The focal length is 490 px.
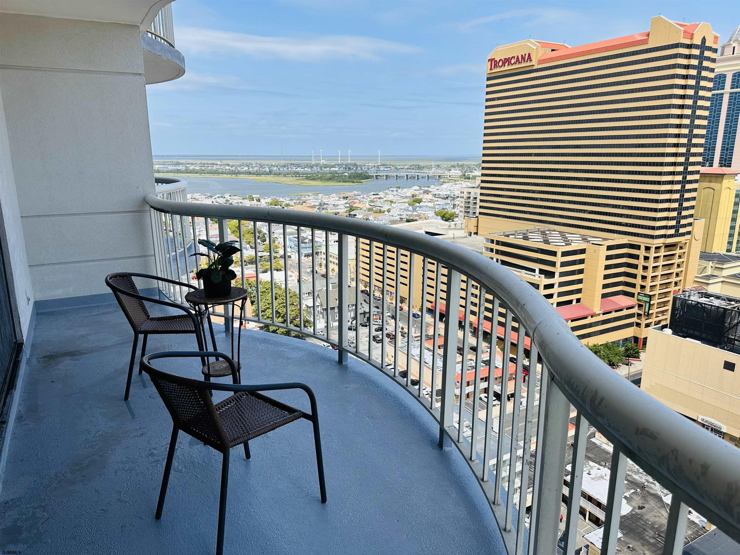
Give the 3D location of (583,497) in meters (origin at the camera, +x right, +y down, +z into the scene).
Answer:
(0.46, 0.47, 1.05)

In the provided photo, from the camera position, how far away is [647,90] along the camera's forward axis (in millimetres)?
41000

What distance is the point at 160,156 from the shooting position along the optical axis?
15414mm

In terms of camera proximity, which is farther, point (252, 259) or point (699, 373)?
point (699, 373)

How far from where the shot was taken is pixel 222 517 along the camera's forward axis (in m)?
1.59

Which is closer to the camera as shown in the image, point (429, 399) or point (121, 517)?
point (121, 517)

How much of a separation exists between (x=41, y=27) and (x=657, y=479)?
5525 mm

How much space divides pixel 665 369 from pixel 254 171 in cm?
1391

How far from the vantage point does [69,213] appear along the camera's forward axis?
473 centimetres

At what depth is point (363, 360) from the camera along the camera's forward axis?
3094mm

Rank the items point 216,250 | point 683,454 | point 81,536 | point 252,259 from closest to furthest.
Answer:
point 683,454 < point 81,536 < point 216,250 < point 252,259

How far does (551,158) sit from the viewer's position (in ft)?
145

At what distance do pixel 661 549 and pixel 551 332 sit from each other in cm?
43

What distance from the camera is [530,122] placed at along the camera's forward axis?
153 feet

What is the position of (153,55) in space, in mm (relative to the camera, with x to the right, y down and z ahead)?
(-2542, -2599, 5746)

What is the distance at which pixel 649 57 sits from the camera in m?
41.7

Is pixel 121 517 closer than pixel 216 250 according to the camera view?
Yes

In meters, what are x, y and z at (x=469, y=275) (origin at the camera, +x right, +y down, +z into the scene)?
(0.36, -0.01, 1.79)

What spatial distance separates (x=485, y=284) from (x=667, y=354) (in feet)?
57.2

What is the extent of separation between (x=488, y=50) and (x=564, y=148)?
20815 mm

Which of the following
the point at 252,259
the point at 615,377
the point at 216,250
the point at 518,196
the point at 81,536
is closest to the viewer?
the point at 615,377

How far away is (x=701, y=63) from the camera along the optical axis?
32062mm

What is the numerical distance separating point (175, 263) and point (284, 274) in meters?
2.86
